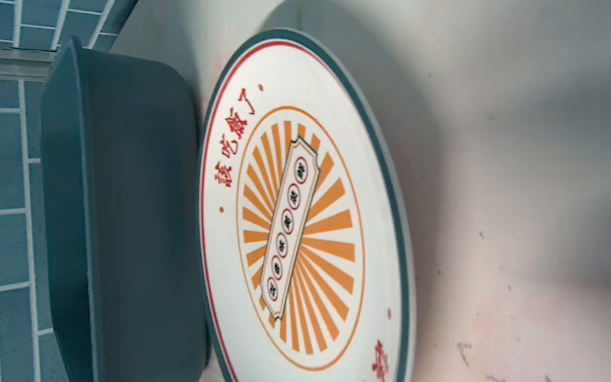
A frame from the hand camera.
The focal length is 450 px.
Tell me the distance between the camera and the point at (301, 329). About 0.215 m.
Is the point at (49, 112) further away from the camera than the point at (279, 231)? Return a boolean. True
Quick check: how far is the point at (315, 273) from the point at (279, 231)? About 0.034 m.
